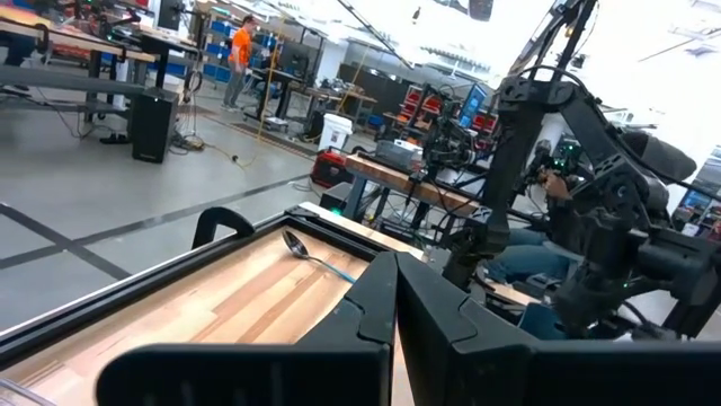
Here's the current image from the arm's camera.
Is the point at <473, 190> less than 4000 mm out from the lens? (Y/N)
Y
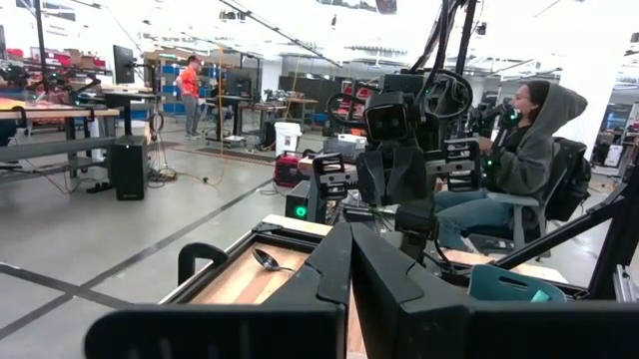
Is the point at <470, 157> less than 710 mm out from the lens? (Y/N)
Y
